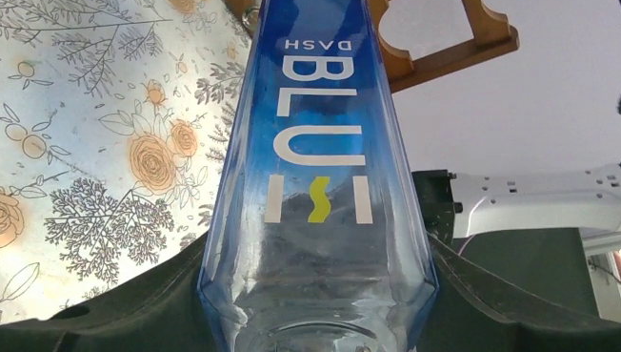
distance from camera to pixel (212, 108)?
14 inches
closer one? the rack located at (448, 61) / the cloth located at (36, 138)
the cloth
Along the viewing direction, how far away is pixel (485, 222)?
18 inches
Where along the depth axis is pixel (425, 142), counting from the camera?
31 inches
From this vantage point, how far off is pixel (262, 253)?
4 inches
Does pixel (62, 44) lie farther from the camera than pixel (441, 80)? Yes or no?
no
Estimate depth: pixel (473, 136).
30 inches
